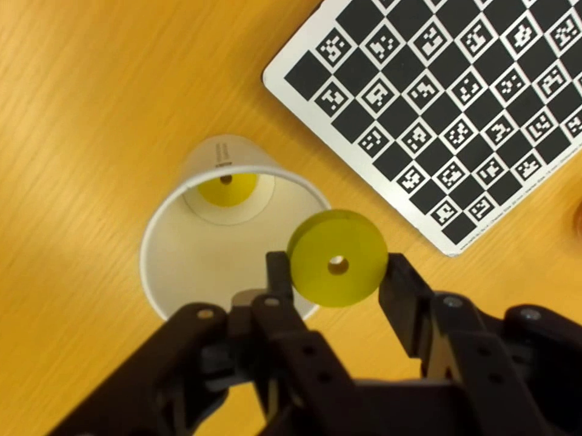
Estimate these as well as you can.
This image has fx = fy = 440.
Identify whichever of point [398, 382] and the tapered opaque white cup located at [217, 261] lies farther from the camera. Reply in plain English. Looks like the tapered opaque white cup located at [217, 261].
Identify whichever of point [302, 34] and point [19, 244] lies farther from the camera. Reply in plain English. Looks like point [19, 244].
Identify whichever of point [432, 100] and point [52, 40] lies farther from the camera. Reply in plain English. Looks like point [432, 100].
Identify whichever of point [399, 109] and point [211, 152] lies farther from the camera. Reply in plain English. Looks like point [399, 109].
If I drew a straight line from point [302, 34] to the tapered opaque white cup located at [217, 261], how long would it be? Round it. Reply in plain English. The distance is about 13 centimetres.
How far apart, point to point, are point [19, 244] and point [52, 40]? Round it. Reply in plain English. They're about 13 centimetres apart.
